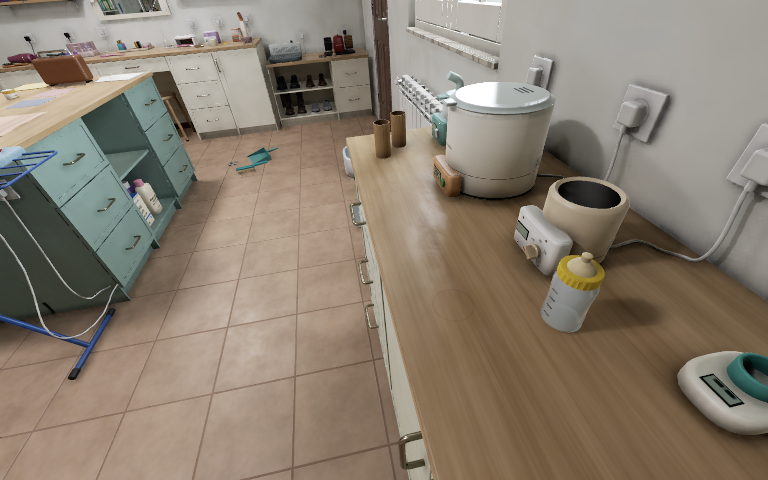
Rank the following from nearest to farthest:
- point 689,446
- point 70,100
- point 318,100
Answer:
point 689,446
point 70,100
point 318,100

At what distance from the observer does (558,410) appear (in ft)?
1.207

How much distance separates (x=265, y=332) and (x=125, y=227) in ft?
3.367

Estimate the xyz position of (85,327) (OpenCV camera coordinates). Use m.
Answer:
(-1.488, 0.436, 1.612)

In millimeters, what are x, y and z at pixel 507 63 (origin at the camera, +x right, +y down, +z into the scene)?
(387, -553, 1013)

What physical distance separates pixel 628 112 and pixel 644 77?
68 millimetres

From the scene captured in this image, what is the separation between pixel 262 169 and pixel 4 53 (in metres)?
2.996

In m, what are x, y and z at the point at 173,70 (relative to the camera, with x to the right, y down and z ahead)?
(-2.032, -1.637, 3.122)

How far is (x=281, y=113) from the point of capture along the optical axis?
12.463 ft

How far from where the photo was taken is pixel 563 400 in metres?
0.376

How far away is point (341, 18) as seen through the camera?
3589mm

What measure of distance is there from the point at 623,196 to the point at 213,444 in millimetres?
1422

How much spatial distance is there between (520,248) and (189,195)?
2751 millimetres

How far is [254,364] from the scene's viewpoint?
54.85 inches

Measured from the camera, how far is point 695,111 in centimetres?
51.9

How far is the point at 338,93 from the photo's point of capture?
11.886 ft

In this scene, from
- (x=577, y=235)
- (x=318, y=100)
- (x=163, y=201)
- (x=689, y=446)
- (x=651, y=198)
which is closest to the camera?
(x=689, y=446)

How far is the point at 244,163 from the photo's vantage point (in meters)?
3.036

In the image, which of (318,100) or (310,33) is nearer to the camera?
(310,33)

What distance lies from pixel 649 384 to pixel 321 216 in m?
2.045

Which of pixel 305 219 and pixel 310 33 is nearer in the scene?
pixel 305 219

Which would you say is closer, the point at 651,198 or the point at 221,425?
the point at 651,198

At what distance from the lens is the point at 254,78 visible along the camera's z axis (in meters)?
3.294
